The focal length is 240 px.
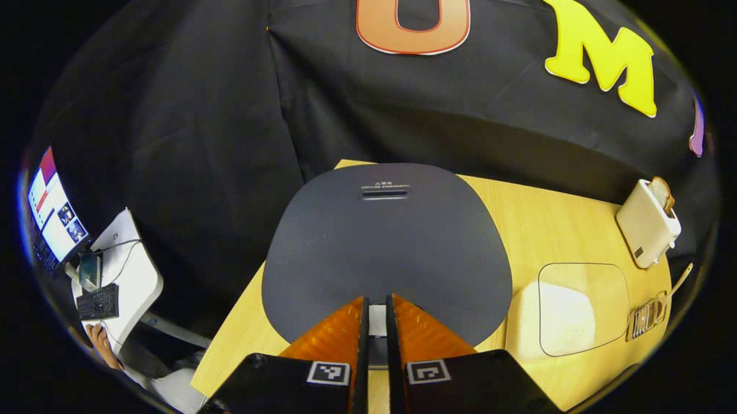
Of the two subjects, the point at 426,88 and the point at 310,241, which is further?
the point at 426,88

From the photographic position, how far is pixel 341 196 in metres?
0.227

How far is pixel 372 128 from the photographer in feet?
1.941

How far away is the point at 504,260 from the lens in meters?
0.158

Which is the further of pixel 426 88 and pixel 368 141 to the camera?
pixel 368 141

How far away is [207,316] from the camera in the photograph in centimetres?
74.9

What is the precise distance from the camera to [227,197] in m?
0.681

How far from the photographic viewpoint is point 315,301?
146 mm

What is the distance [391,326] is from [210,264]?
917 millimetres

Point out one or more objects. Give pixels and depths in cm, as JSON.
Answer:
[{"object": "wooden table", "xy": [541, 222], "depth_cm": 40.5}]

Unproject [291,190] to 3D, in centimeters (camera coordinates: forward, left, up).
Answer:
(82.5, 28.5, 6.6)

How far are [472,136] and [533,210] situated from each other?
248 millimetres

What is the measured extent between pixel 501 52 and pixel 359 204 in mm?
470

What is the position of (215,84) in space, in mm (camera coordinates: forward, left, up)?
(457, 440, 388)

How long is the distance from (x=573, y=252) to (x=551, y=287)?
194 mm

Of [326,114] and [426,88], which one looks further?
[326,114]

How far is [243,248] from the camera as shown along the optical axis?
0.812 metres

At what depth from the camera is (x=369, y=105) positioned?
1.766 ft
